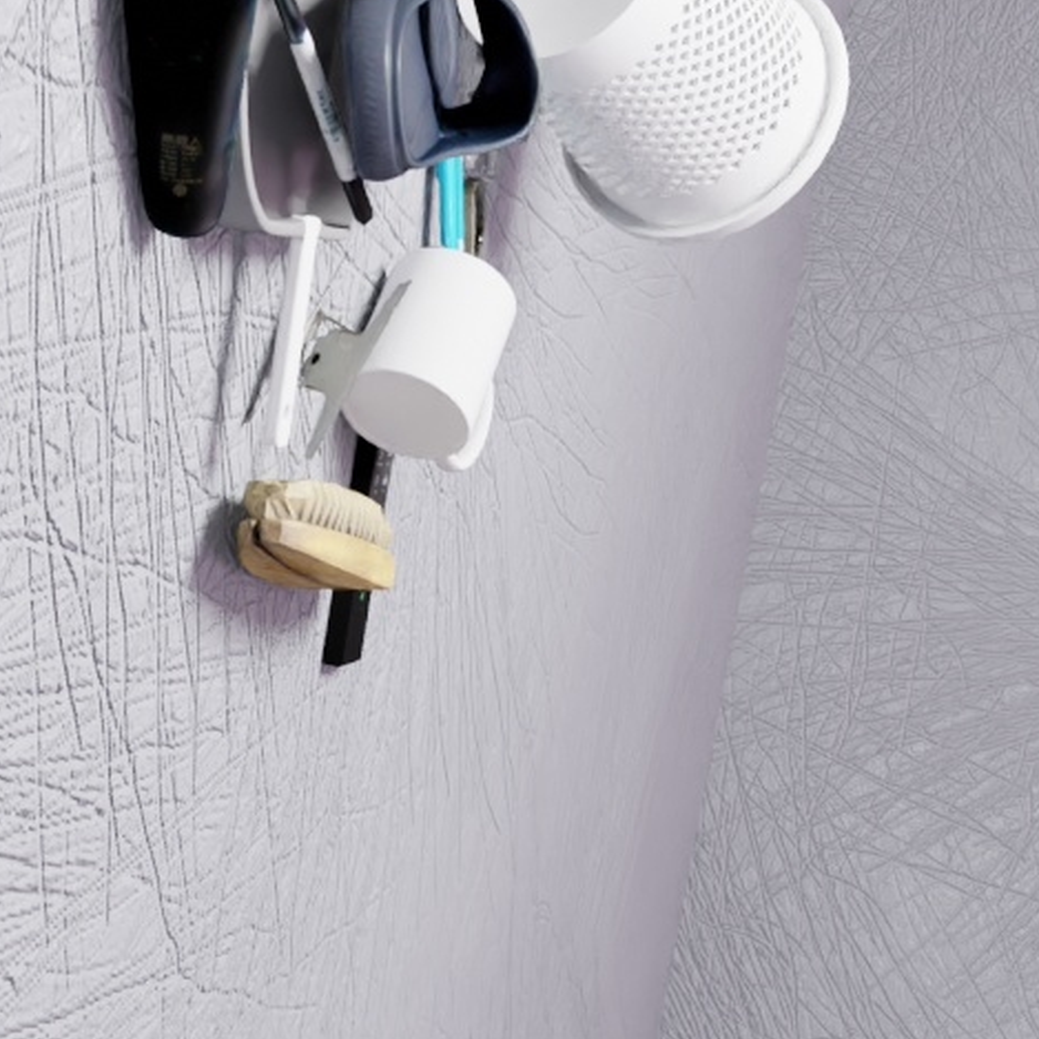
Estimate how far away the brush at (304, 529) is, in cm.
100.3
